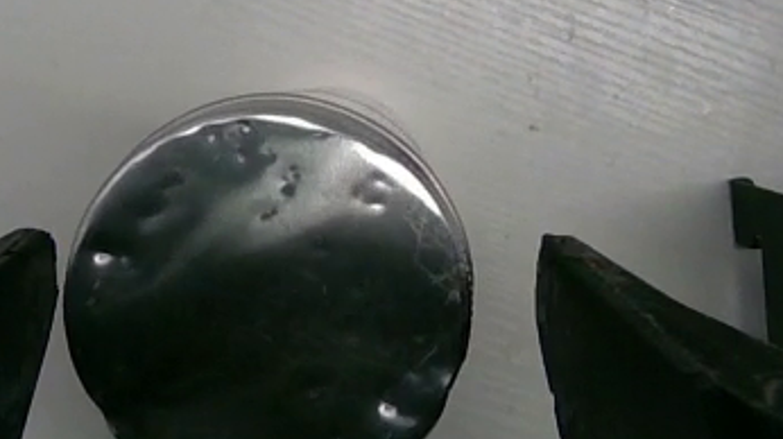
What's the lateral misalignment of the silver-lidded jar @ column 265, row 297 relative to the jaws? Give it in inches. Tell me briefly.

0.1 inches to the left, more or less.

